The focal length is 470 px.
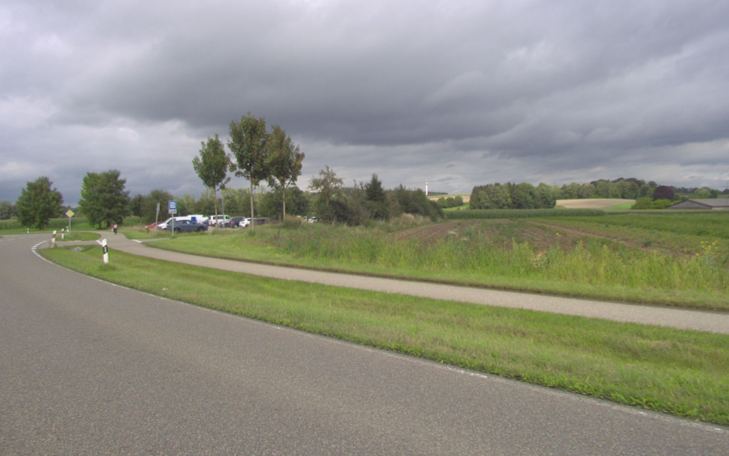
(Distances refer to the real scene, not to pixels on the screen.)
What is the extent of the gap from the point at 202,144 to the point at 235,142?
7672mm

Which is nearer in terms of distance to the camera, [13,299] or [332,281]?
[13,299]

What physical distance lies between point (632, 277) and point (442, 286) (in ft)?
13.8

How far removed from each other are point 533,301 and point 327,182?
1321 inches

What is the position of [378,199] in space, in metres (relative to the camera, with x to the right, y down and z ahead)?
(1.62, -3.47, 58.66)

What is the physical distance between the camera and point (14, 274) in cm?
1453

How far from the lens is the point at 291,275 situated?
14527mm

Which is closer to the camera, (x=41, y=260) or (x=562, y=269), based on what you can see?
(x=562, y=269)

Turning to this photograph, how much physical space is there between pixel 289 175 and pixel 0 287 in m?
24.0

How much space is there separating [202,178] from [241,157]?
23.1ft

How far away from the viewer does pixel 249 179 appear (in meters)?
27.3

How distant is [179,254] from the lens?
83.0 ft

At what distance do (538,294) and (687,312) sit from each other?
276 cm

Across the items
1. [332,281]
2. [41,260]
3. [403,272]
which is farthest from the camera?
[41,260]

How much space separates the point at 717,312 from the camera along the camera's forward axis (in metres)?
8.62

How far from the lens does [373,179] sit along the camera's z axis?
59.5m

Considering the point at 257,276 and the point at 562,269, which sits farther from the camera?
the point at 257,276

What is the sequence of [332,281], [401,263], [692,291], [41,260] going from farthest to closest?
[41,260], [401,263], [332,281], [692,291]

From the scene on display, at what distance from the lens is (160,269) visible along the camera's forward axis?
16565mm

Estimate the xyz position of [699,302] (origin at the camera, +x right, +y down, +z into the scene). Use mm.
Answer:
(6218, 1328, 9276)

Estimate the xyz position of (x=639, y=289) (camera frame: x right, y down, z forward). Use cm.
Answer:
(583, 127, 1050)

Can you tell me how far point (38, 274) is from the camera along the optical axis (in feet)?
48.4

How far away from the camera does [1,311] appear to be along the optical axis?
8116 millimetres
